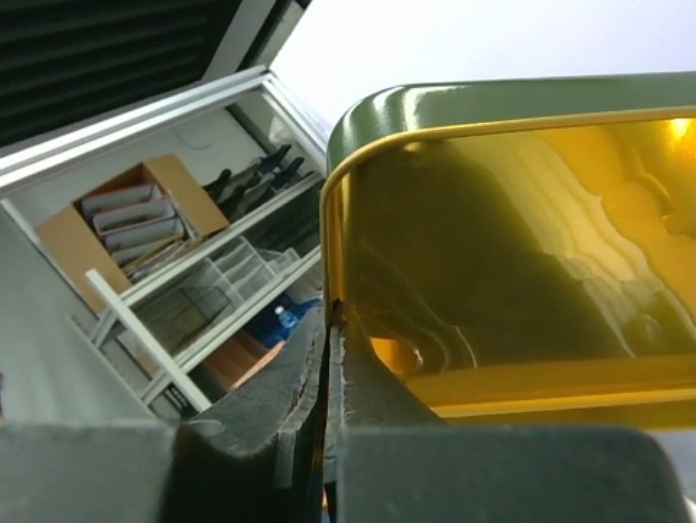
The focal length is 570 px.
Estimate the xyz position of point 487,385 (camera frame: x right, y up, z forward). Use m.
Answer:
(0.054, -0.047, 0.220)

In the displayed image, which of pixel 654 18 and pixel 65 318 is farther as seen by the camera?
pixel 65 318

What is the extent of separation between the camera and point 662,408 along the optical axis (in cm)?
21.9

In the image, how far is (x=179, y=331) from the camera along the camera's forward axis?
2.106 m

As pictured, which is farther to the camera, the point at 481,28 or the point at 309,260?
the point at 309,260

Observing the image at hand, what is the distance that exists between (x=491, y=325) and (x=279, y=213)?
2.382m

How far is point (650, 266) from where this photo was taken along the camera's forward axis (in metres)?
0.185

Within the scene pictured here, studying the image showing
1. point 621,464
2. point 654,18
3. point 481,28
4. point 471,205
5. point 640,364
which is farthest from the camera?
point 481,28

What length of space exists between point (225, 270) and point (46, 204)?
0.801 metres

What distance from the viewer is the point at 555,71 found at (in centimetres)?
66.4

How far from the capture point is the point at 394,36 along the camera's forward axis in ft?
2.478

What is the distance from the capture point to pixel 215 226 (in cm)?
221.3

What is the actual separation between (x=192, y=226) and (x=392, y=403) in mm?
2159

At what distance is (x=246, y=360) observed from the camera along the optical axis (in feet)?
7.097

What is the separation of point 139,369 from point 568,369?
2.205 metres

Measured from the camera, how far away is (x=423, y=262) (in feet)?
0.559

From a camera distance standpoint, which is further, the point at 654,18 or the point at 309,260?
the point at 309,260

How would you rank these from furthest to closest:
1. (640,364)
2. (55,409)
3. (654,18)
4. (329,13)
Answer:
(55,409) → (329,13) → (654,18) → (640,364)

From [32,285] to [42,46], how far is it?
911 millimetres

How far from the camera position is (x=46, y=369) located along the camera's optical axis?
7.035ft

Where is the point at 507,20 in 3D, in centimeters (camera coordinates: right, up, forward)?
(19.0, 28.7, 66.6)

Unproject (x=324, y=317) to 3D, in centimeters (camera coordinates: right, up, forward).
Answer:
(-0.5, -1.3, 13.1)

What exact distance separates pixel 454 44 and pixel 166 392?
69.06 inches
